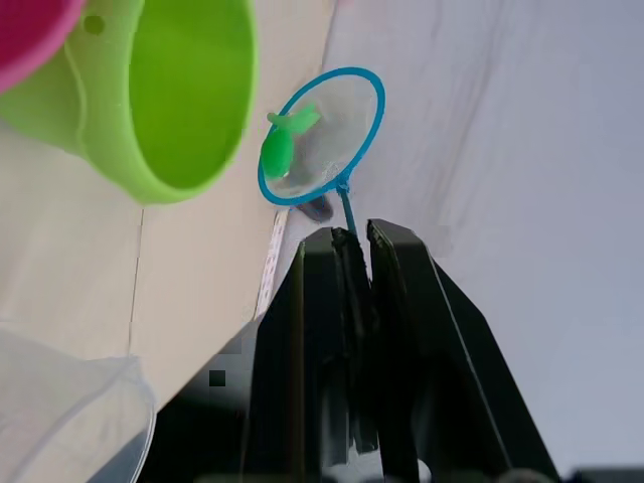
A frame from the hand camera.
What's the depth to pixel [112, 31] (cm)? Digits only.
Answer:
12.1
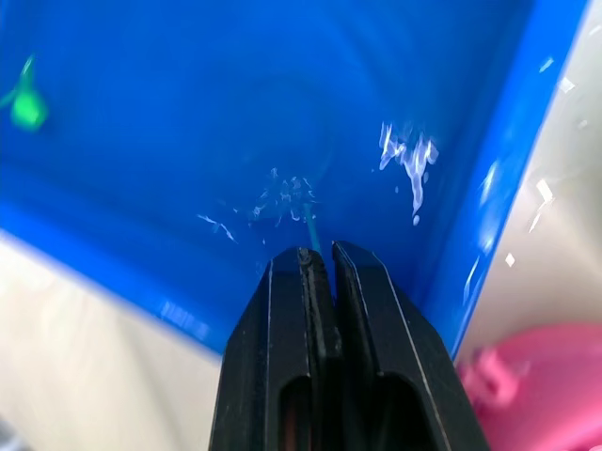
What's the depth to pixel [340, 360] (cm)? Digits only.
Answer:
6.0
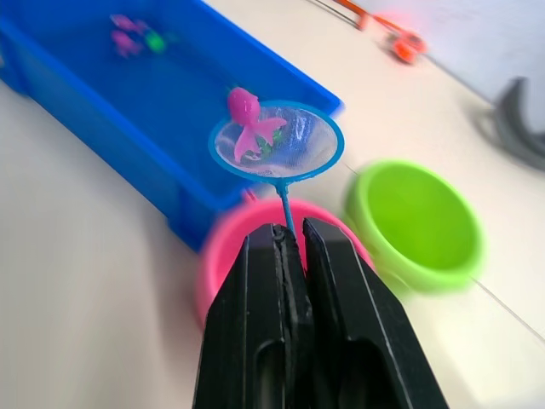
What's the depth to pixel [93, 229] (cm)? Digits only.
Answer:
25.8
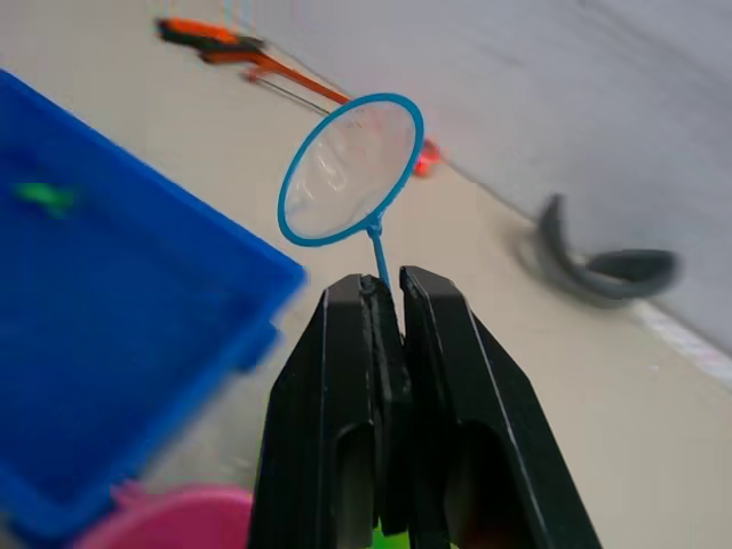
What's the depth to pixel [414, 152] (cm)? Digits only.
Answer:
18.1
